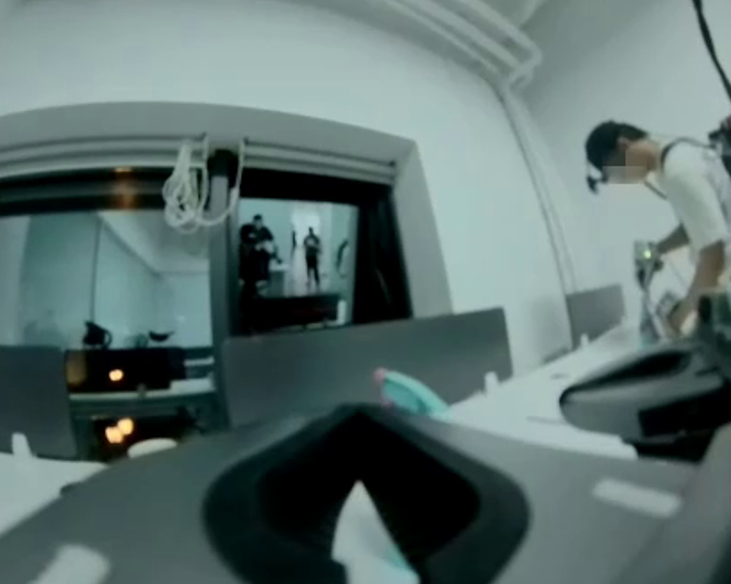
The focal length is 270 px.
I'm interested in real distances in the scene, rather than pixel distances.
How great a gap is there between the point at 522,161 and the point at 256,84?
172.3 cm

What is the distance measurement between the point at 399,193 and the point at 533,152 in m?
1.194

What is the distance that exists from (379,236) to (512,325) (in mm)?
750

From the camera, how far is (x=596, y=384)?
0.142 meters

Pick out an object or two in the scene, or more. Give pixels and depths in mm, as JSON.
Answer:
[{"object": "spray bottle", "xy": [401, 390], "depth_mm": 260}]

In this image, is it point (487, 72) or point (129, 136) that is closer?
point (129, 136)

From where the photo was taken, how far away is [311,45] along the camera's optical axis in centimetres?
94.7

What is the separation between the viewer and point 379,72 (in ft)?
3.623

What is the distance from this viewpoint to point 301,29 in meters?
0.946

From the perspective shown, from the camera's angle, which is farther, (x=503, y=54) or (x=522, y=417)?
(x=503, y=54)

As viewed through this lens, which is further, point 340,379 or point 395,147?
point 395,147

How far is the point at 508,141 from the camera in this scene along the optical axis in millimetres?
1574

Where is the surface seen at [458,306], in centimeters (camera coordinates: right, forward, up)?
(34.9, 98.5, -5.6)

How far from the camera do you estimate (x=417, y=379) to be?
0.650 metres

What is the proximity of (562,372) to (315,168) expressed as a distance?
119.7 cm

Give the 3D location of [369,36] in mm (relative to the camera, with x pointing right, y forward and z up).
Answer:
(34, 1164, 1460)

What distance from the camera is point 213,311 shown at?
81.2 centimetres

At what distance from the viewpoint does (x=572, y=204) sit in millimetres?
1635
